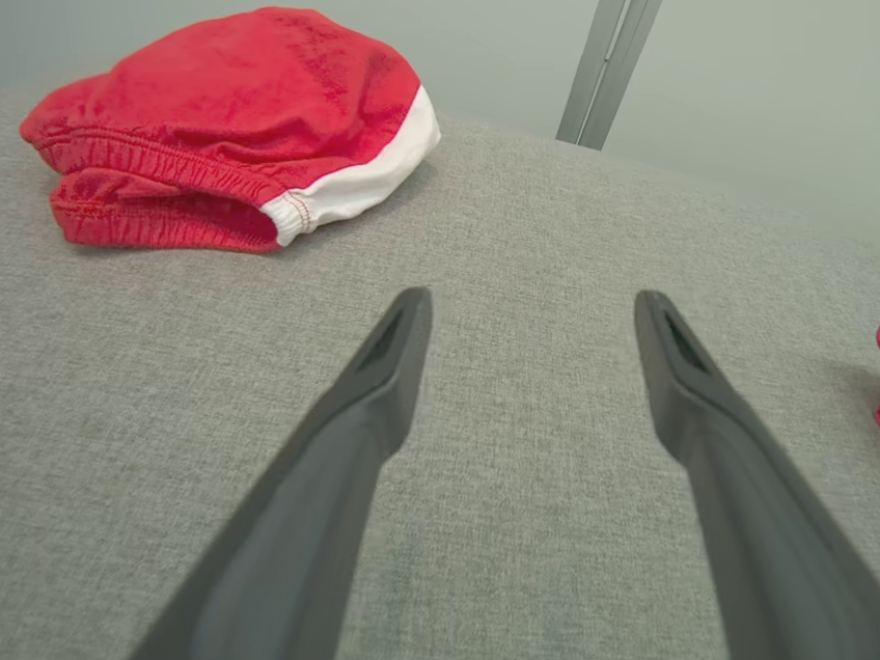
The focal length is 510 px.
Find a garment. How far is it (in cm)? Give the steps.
Location: (251, 130)
Edge pixels: (53, 212), (408, 64)
Size in pixels = √((408 − 53)² + (212 − 64)²) = 385 px
Physical size ≈ 18.3 cm
Depth = focal length × physical size ÷ size in pixels = 510 × 18.3 ÷ 385 = 24.2 cm
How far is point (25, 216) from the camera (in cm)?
21.3
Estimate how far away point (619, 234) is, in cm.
31.6
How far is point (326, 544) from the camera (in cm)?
6.3
